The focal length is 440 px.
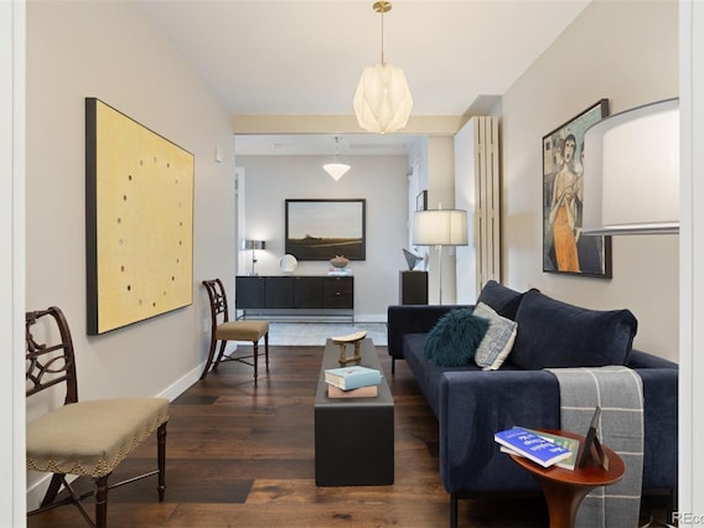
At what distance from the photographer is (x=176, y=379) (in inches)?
135

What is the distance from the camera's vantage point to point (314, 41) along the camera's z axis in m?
3.21

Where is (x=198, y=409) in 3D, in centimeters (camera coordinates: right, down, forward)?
(-109, 104, 312)

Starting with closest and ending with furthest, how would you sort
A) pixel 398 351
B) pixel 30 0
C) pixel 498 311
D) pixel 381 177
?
1. pixel 30 0
2. pixel 498 311
3. pixel 398 351
4. pixel 381 177

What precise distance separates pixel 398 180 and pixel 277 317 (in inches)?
124

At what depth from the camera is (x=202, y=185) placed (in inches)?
158

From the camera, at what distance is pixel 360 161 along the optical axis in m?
7.53

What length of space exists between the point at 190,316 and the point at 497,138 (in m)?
3.43

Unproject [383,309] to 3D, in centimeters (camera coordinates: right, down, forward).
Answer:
(55, 78, 753)

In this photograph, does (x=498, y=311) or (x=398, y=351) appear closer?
(x=498, y=311)

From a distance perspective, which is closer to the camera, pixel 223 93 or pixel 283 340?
pixel 223 93

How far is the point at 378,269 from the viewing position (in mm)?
7555

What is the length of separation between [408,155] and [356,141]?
1252 millimetres

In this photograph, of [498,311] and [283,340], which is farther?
[283,340]

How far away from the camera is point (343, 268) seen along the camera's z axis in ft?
24.6

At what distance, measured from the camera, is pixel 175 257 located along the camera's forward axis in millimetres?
3293

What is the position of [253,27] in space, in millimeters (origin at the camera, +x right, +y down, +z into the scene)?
(-681, -1634, 3022)

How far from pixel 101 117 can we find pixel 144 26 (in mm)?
968

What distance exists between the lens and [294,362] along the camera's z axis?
453 cm

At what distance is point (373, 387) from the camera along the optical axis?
2.15m

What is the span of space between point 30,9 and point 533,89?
3.37 m

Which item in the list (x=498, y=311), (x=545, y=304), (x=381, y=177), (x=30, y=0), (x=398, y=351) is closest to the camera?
(x=30, y=0)

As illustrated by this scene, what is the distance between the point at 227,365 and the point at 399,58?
3.26m
